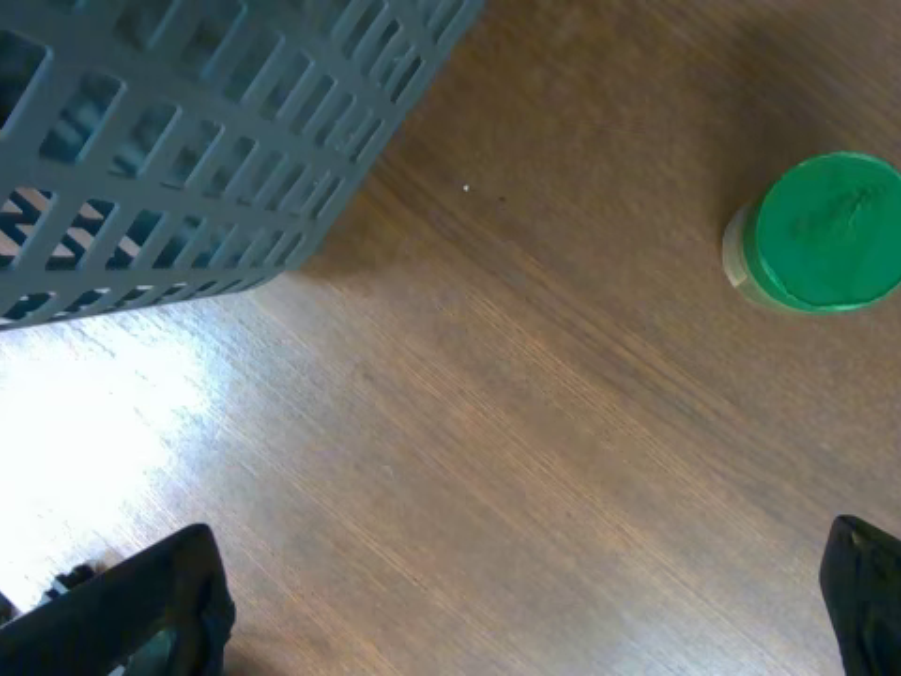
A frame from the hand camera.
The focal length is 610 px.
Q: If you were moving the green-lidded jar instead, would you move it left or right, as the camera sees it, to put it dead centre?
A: left
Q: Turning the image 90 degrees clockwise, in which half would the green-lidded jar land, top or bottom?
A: bottom
